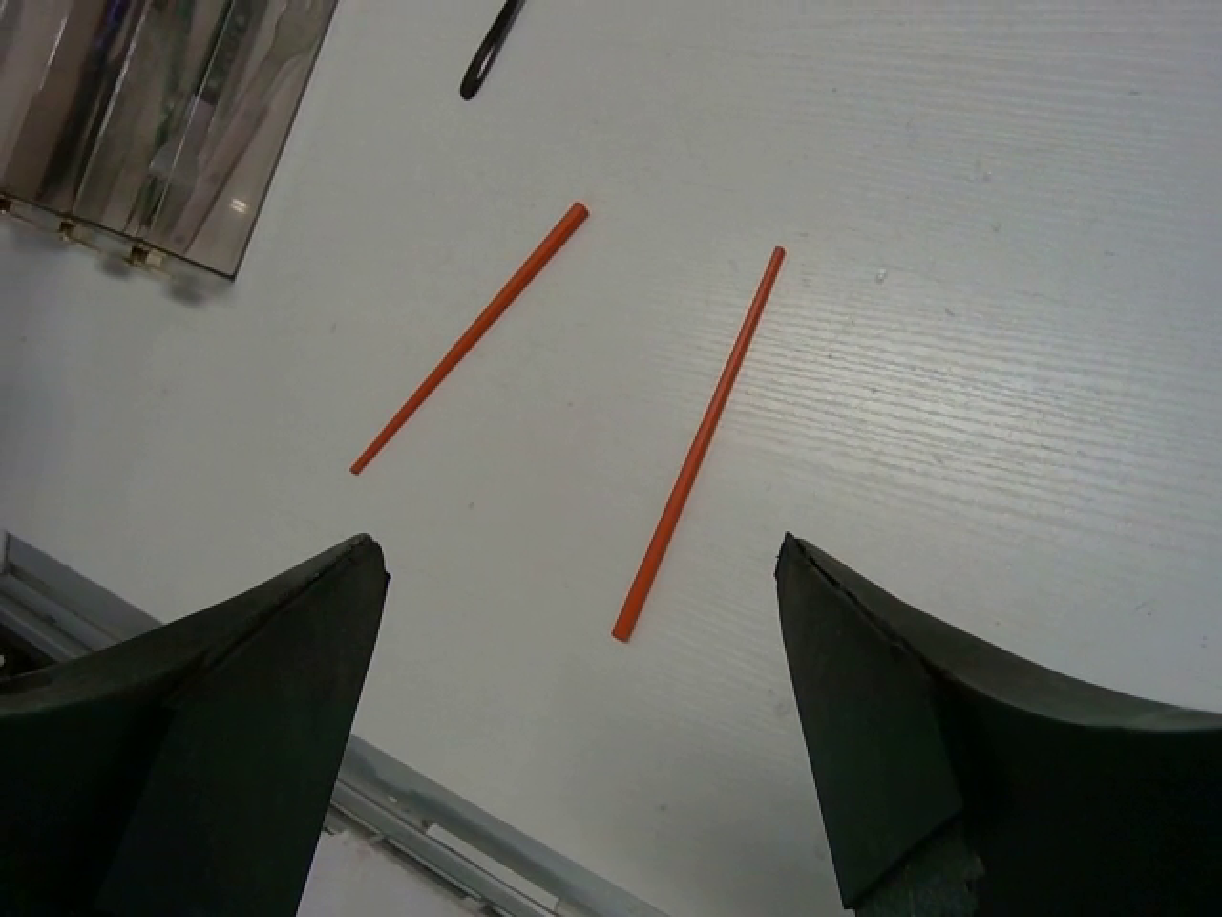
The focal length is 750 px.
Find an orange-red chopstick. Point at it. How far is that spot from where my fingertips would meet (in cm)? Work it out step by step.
Where the fingertips would meet: pixel (579, 553), depth ≈ 14.9 cm
Orange-red chopstick: pixel (575, 218), depth ≈ 37.2 cm
Ahead = object depth − fingertip depth = 37.2 − 14.9 = 22.3 cm
Right of the fingertips ≈ -1.2 cm
Down from the fingertips ≈ -14.2 cm
Distance = √(ahead² + right² + down²) = √(22.3² + (-1.2)² + (-14.2)²) = 26.5 cm
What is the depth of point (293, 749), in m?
0.107
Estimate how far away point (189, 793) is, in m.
0.081
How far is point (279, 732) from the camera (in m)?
0.103
